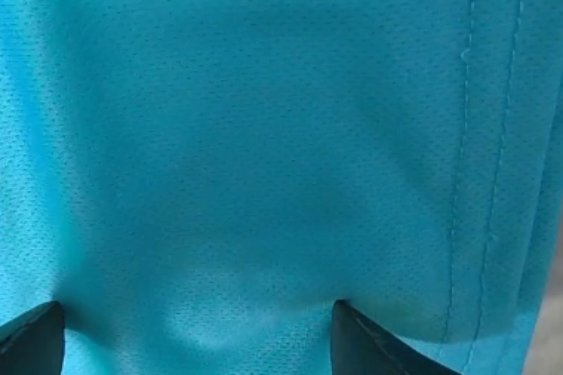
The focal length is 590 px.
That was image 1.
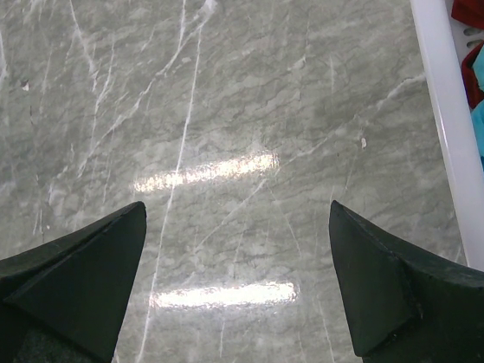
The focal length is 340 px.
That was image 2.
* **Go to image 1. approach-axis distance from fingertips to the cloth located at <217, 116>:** 14mm
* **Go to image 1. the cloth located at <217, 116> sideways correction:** right 6mm
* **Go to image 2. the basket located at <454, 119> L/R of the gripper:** right
